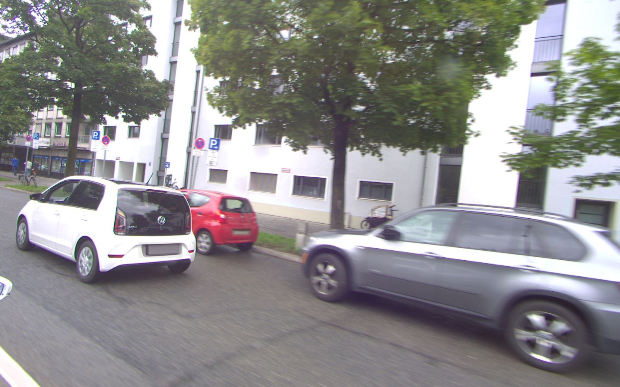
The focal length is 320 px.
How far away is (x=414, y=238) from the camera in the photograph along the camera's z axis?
15.5 feet

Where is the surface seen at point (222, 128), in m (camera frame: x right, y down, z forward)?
(-6.43, -5.19, 23.18)

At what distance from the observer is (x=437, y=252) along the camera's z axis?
14.2ft

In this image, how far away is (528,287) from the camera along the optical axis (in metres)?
3.78

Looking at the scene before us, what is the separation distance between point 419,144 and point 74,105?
1789 cm

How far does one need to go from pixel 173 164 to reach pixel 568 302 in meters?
24.6

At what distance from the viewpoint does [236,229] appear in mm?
7817

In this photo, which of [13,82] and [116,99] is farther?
[116,99]

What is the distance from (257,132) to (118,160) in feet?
47.9

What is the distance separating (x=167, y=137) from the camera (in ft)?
80.2

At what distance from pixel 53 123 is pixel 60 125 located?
605mm

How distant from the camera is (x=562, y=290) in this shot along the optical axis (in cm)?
360

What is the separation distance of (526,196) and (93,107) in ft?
77.2

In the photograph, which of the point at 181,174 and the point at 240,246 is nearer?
the point at 240,246

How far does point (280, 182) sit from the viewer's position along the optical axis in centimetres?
1867

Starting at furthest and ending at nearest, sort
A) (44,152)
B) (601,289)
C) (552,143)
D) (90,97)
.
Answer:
1. (44,152)
2. (90,97)
3. (552,143)
4. (601,289)

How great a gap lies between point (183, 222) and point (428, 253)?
3.57 metres

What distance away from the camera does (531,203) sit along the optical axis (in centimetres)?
1310

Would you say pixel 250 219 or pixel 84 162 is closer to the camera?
pixel 250 219

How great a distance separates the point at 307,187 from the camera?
18.1m

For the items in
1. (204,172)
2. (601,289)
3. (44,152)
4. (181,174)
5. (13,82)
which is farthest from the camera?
(44,152)

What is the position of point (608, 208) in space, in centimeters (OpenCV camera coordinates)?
(1114, 23, 1193)

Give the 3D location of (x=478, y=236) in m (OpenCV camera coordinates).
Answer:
(2.19, 0.44, 4.19)
